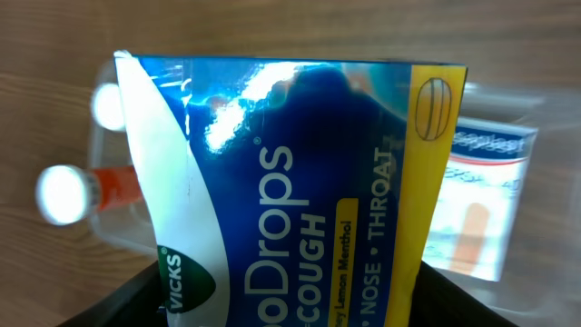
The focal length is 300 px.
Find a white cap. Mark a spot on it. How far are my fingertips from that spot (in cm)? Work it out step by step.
Where the fingertips would meet: at (287, 270), depth ≈ 9.5 cm
White cap: at (64, 190), depth ≈ 17.1 cm
Forward = object depth − fingertip depth = 17.1 − 9.5 = 7.6 cm
Right of the fingertips ≈ -13.1 cm
Down from the fingertips ≈ -1.8 cm
Total distance = √(forward² + right² + down²) = √(7.6² + (-13.1)² + (-1.8)²) = 15.3 cm
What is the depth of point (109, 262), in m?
0.339
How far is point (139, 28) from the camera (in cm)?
31.7
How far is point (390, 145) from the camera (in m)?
0.062
